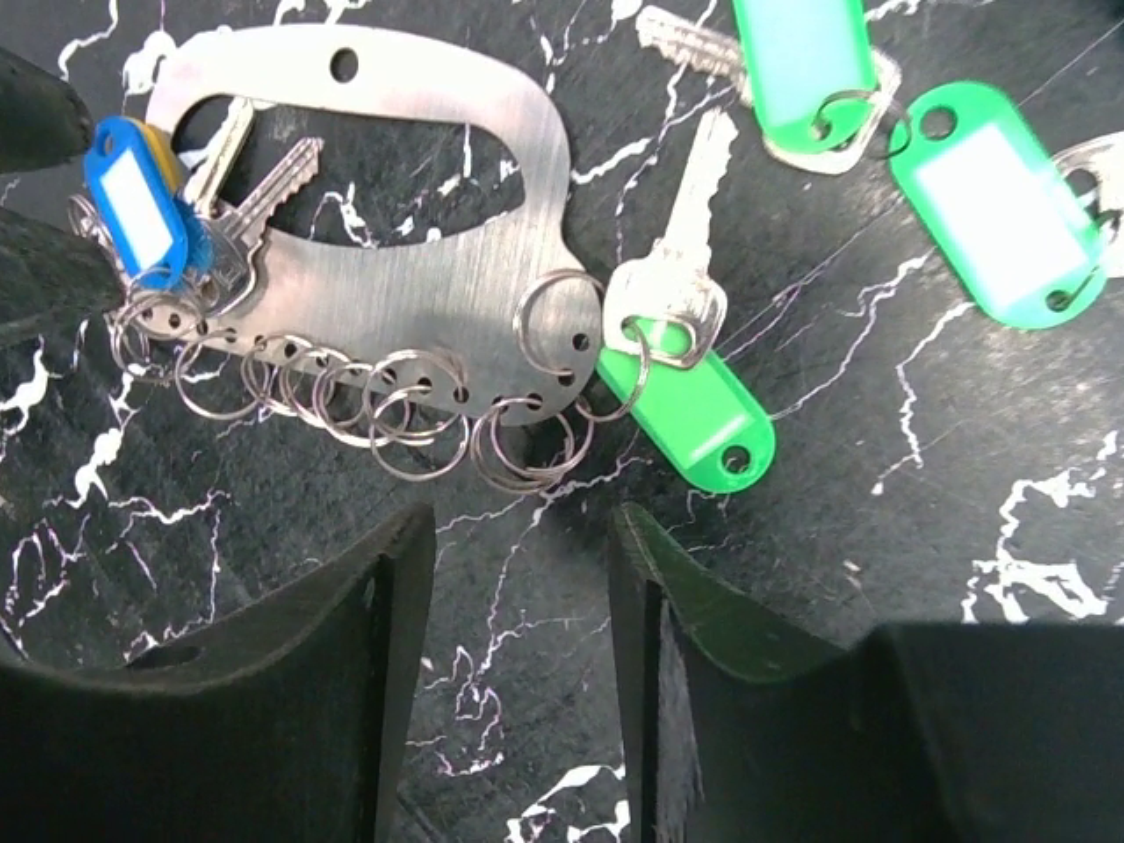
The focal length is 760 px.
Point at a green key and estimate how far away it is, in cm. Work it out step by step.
Pixel: (1017, 236)
Edge pixels: (920, 96), (1074, 317)
Apparent size = √((1074 − 920)² + (317 − 96)²) = 269 px
True size ≈ 4.9 cm
Depth = focal length × true size / apparent size = 760 × 4.9 / 269 = 13.8 cm
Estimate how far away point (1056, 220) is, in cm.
13.4
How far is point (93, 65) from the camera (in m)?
0.21
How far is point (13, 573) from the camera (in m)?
0.26
